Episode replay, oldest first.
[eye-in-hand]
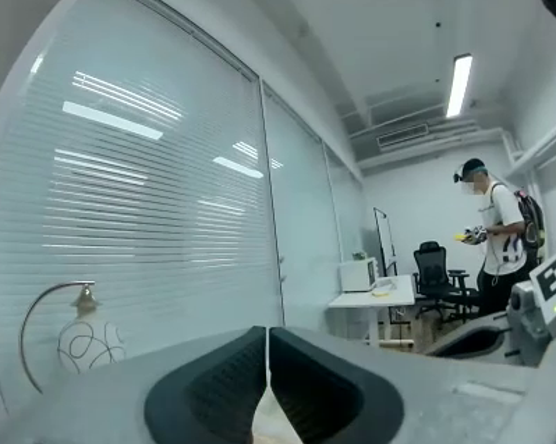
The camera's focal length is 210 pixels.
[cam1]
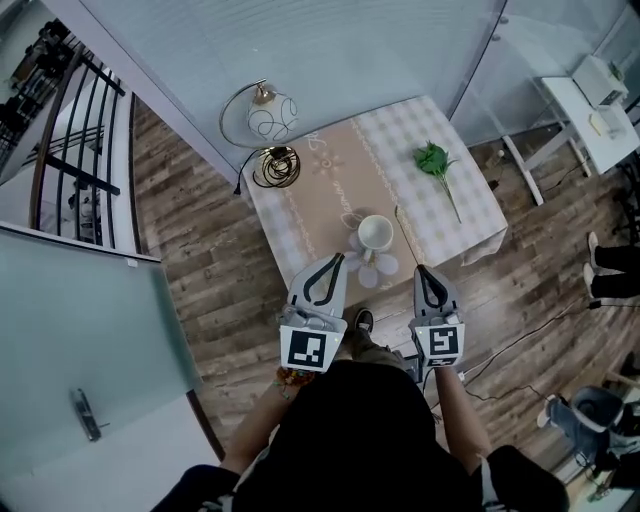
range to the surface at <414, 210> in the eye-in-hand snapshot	3.5 m
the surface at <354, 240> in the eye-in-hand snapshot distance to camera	2.5 m
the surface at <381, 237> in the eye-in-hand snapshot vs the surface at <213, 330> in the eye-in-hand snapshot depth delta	2.1 m
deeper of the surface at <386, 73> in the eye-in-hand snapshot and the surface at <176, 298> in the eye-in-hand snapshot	the surface at <386, 73> in the eye-in-hand snapshot
